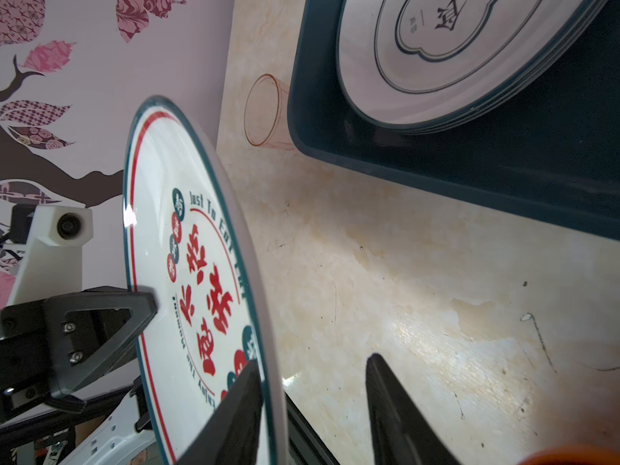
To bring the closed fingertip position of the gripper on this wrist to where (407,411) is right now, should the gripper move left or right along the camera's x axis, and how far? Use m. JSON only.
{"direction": "right", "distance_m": 0.024}

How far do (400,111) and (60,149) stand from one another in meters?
0.593

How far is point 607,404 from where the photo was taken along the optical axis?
0.152m

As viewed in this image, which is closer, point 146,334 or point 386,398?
point 386,398

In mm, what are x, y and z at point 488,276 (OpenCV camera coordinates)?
(134, 31, 194)

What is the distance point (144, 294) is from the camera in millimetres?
200

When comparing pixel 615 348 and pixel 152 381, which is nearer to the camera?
pixel 615 348

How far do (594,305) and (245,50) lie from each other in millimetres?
566

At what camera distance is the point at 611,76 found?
143 millimetres

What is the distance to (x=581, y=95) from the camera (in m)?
0.152

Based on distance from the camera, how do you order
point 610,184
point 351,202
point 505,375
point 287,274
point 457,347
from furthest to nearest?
point 287,274 → point 351,202 → point 457,347 → point 505,375 → point 610,184

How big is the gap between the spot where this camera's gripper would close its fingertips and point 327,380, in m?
0.256

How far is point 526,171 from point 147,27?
0.658 metres

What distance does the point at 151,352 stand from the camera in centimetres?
20.8

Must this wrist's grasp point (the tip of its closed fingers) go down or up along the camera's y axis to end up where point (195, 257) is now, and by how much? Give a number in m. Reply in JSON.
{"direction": "up", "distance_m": 0.034}

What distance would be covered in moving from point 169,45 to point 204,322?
60.4cm

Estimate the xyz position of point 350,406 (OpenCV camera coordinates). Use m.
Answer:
(0.045, 0.179, 0.295)

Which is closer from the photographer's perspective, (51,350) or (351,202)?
(51,350)

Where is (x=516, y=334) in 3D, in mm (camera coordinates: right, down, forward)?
(144, 66, 182)

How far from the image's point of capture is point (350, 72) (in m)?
0.239

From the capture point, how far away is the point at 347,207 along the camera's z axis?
29.6 cm

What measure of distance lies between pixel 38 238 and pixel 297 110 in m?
0.239

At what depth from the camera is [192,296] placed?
155 mm

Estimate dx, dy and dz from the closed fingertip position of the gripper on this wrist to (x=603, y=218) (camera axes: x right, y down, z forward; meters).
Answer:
(0.118, -0.052, 0.006)

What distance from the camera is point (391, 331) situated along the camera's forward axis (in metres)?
0.255

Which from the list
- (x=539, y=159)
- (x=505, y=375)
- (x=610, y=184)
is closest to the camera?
(x=610, y=184)

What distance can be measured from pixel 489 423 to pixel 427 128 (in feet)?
0.683
